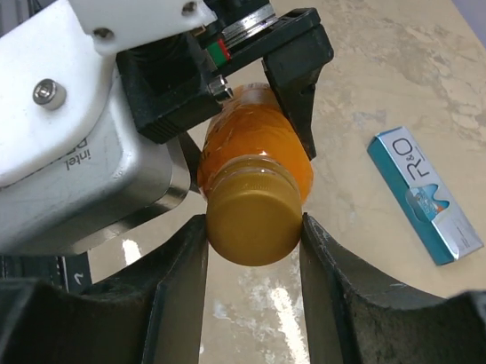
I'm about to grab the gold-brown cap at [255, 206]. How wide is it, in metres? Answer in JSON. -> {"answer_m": 0.037}
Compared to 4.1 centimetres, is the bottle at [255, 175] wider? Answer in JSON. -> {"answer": true}
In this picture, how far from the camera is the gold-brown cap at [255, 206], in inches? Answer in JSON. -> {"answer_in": 5.2}
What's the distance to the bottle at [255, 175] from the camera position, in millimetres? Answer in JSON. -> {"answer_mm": 139}
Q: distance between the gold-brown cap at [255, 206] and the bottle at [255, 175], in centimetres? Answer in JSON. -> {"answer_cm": 1.3}
